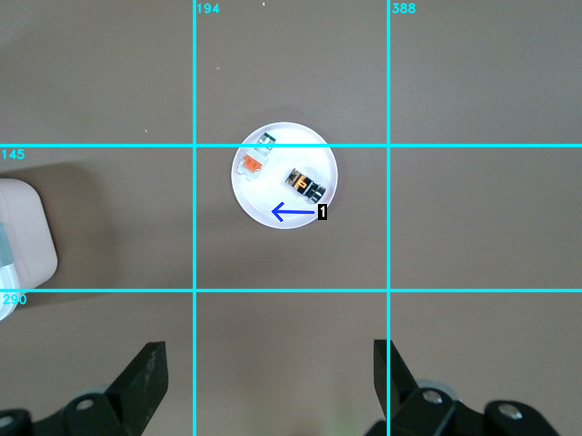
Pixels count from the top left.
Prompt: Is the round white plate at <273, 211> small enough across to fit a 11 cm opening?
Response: nope

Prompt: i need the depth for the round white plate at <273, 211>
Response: ~63.8 cm

